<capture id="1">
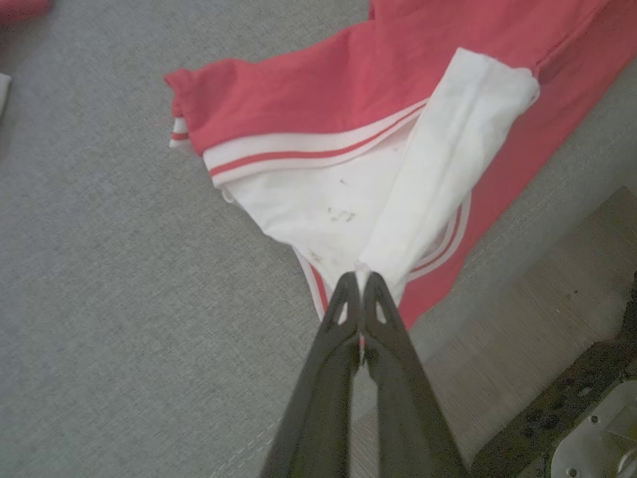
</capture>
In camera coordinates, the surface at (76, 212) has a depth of 196 mm.
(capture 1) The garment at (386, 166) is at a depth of 162 mm.
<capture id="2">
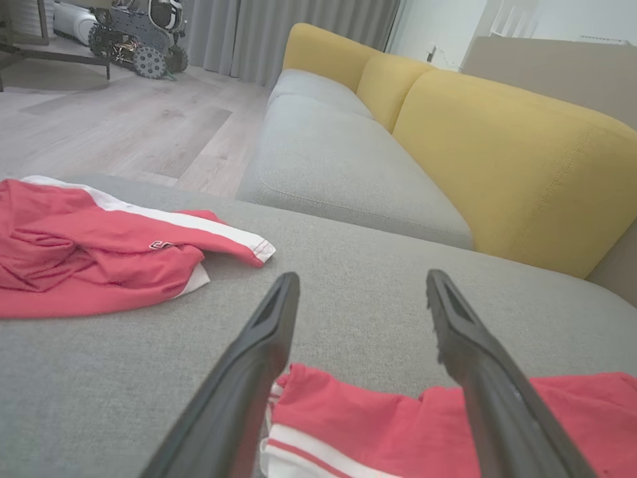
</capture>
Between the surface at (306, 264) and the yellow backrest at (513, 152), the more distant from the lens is the yellow backrest at (513, 152).
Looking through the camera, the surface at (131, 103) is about 1900 mm away.
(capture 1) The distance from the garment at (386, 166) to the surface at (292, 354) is 112 mm.
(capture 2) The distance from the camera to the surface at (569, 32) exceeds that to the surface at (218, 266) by 976 mm.
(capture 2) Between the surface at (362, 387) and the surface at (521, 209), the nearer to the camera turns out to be the surface at (362, 387).
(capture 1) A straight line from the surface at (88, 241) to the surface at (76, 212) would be 19 mm long.
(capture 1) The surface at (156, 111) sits 205 mm from the camera.
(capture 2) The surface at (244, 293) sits 327 mm from the camera.
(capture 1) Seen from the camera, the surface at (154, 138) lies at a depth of 201 mm.
